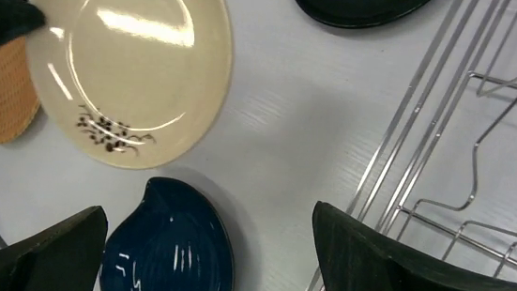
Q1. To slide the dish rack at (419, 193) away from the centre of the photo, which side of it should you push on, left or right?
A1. Left.

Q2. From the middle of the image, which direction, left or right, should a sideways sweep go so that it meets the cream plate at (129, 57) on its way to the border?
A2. Left.

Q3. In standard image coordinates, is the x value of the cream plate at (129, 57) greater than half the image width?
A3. No.

